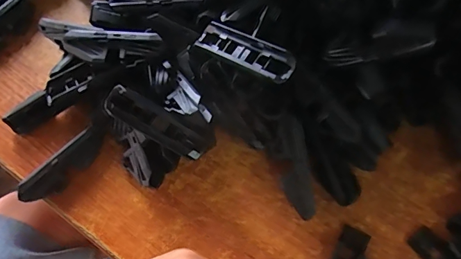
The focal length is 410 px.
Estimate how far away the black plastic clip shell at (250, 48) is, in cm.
26.3
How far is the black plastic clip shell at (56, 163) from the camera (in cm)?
29.6
